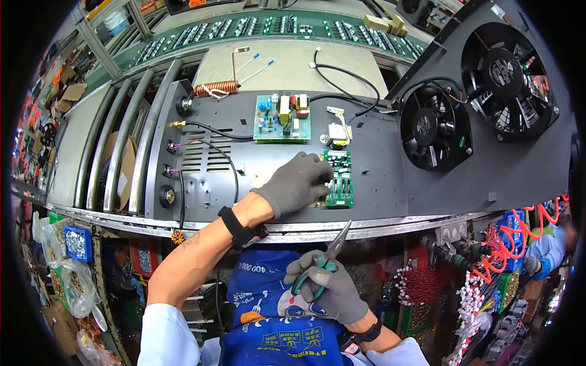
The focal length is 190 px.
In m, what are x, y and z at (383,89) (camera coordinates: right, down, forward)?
(0.270, -0.309, 0.492)

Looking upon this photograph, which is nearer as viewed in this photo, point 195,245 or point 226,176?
point 195,245

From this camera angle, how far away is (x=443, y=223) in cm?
40.3

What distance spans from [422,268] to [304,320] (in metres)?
0.65

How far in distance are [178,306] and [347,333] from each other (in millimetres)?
306

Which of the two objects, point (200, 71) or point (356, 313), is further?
point (200, 71)

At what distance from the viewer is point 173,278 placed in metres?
0.21

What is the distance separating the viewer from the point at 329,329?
265 mm

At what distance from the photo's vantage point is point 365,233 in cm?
38.2

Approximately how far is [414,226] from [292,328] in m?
0.36

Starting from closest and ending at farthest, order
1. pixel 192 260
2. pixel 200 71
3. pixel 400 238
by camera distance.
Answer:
pixel 192 260 → pixel 200 71 → pixel 400 238

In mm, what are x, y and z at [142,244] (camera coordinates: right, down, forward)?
(-738, 276, 629)

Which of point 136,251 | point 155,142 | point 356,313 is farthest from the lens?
point 136,251

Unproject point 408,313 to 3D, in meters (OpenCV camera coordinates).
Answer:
(0.554, 0.638, 0.659)

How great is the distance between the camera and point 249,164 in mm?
385

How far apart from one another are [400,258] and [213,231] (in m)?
1.02

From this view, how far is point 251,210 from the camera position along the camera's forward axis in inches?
10.73

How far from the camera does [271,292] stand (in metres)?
0.39

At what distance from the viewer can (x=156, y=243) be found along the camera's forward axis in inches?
25.17

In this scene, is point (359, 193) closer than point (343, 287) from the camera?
No

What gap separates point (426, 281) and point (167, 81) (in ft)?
4.18

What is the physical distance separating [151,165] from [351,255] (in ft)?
3.71

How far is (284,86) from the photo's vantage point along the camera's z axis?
44.7 centimetres
